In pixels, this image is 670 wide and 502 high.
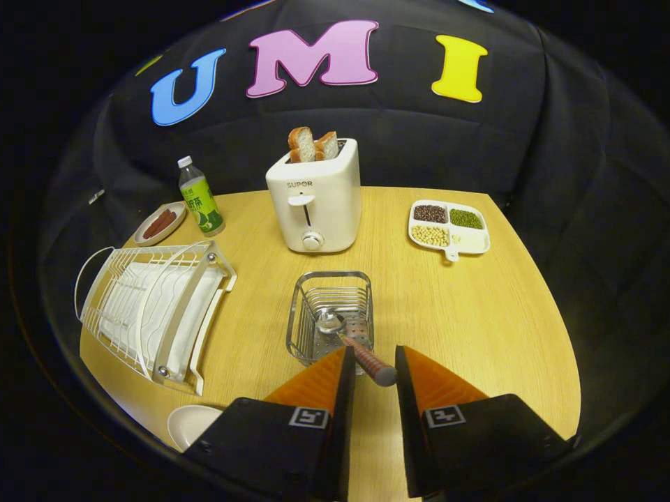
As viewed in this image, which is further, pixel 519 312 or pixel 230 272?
pixel 230 272

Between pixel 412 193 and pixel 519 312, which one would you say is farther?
pixel 412 193

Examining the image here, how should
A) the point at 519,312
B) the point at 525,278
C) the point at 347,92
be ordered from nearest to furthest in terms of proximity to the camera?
the point at 519,312
the point at 525,278
the point at 347,92

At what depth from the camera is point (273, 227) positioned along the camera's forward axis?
0.466 metres

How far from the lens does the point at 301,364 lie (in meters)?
0.240

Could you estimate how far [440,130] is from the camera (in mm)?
512

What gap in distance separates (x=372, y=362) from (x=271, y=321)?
0.208 meters

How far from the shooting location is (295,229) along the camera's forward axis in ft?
1.154

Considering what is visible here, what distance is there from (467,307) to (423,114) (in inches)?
22.30

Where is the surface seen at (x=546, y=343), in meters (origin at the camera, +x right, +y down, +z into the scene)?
(0.284, 0.148, 0.186)

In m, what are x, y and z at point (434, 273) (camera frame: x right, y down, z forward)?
(0.149, 0.039, 0.319)

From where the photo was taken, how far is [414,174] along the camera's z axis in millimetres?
635

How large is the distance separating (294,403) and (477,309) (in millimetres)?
279

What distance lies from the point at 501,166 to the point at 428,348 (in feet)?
2.347

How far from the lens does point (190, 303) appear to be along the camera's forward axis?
0.322 m

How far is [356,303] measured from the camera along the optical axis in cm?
27.5

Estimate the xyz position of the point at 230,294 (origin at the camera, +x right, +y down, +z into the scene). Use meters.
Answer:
(-0.173, 0.077, 0.340)

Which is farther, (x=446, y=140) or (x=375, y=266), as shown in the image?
(x=446, y=140)

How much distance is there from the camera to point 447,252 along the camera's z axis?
32.7 cm

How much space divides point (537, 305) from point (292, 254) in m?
0.420

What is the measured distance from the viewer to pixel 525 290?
0.261m

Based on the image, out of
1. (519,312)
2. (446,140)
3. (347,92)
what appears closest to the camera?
(519,312)

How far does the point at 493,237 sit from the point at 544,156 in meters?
0.491
